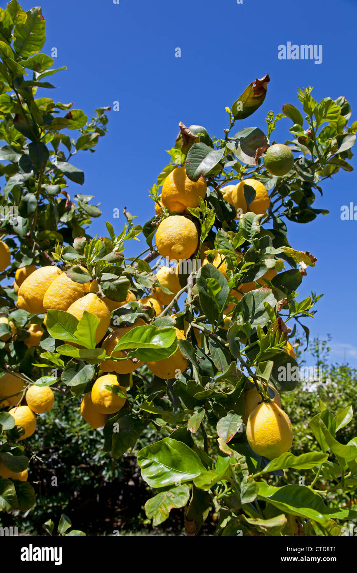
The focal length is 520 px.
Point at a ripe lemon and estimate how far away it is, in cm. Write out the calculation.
Position in the image: (269, 430)
Edge pixels: (264, 402), (274, 458)
Size in the image = √((274 − 264)² + (458 − 402)²) = 57 px
Actual size ≈ 8.5 cm
Distance from the camera = focal length × actual size ÷ size in the image = 520 × 8.5 ÷ 57 = 77.5 cm
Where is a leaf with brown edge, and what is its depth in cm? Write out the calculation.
Position in the image: (250, 98)
Edge pixels: (234, 118), (268, 74)
Size in the image = √((268 − 234)² + (118 − 74)²) = 56 px
Actual size ≈ 10.6 cm
Distance from the camera = focal length × actual size ÷ size in the image = 520 × 10.6 ÷ 56 = 98.4 cm
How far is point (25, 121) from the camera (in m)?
1.225
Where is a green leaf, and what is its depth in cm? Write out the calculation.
Position in the image: (295, 462)
Edge pixels: (259, 472), (327, 456)
Size in the image = √((327 − 259)² + (472 − 456)²) = 70 px
Actual size ≈ 9.1 cm
Distance from the camera = focal length × actual size ÷ size in the image = 520 × 9.1 ÷ 70 = 67.6 cm
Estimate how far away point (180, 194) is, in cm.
100.8
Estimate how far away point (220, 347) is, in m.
0.872
